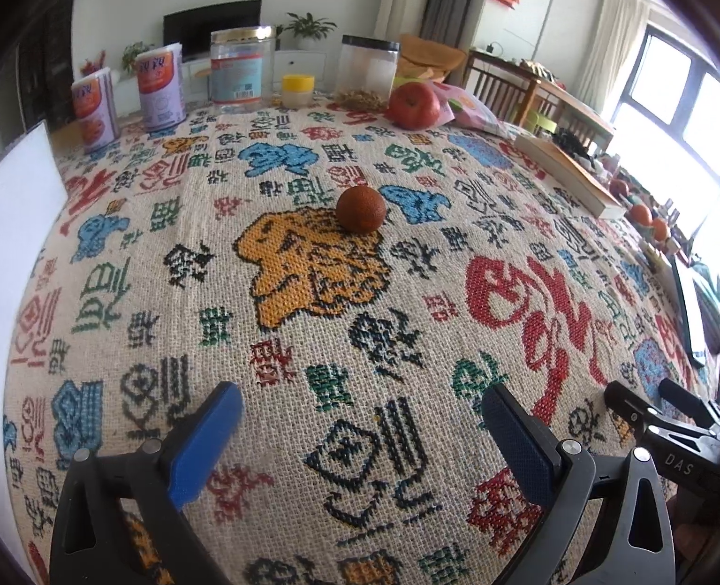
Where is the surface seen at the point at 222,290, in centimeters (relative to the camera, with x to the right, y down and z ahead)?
(-7.3, -0.2, 14.2)

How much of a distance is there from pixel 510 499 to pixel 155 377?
0.175 m

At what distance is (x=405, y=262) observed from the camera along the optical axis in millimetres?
175

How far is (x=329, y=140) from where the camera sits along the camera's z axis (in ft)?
0.893

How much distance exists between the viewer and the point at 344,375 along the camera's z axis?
0.411 feet

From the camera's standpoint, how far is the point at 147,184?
19.5cm

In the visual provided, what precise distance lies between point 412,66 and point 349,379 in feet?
7.323

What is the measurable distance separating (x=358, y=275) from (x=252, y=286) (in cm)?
5.8

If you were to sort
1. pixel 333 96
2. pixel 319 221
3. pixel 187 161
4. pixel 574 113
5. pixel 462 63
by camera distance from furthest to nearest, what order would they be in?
pixel 574 113, pixel 462 63, pixel 333 96, pixel 187 161, pixel 319 221

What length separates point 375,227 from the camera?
0.581ft

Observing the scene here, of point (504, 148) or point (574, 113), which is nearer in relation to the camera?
point (504, 148)

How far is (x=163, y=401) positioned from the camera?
0.100 meters

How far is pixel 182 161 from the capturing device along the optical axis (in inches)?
8.71

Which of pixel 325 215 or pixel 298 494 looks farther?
pixel 325 215

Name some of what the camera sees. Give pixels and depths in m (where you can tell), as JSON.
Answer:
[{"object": "small brown-orange round fruit", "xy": [360, 209], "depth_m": 0.170}, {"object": "clear jar", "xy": [243, 69]}, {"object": "yellow-lidded pot", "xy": [298, 91], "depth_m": 0.319}, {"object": "plastic tub", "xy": [368, 69], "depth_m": 0.316}, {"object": "red apple", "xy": [414, 105], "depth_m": 0.299}, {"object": "white board", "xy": [23, 216]}]

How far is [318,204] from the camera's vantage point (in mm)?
198

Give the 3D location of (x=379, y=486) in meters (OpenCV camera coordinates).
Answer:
(0.008, 0.077, 0.096)

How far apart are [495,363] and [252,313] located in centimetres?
12.9
